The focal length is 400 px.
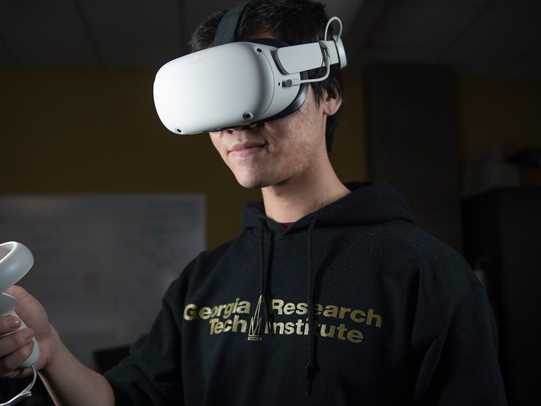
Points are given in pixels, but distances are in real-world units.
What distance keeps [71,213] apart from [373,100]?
2335 millimetres

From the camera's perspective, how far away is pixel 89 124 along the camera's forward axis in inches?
114

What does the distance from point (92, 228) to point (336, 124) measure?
2375 mm

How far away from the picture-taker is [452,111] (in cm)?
308

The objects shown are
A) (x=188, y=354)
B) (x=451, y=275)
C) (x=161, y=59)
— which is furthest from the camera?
(x=161, y=59)

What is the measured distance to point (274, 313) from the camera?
726 millimetres

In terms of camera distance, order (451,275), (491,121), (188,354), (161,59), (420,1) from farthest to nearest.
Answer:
(491,121) → (161,59) → (420,1) → (188,354) → (451,275)

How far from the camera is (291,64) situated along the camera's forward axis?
67cm

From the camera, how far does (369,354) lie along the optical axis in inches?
25.2

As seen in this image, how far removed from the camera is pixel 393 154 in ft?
9.63

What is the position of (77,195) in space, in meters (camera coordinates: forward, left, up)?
(2.81, 1.40, 0.06)

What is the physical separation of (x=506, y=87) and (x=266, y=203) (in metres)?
3.33

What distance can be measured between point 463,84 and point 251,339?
3.31 meters

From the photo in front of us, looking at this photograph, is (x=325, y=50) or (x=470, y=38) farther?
(x=470, y=38)

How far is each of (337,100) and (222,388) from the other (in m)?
0.62

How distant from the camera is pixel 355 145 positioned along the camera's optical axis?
3103mm

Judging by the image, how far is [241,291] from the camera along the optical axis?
2.60 ft

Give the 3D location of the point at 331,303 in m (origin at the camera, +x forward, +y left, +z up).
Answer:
(0.69, -0.10, -0.17)

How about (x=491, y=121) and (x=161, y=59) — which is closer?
(x=161, y=59)

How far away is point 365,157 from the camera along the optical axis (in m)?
3.11

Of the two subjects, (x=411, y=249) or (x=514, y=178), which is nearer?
(x=411, y=249)

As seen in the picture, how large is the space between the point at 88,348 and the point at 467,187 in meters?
3.01

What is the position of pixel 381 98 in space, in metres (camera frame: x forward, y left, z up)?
(2.98, -0.81, 0.76)
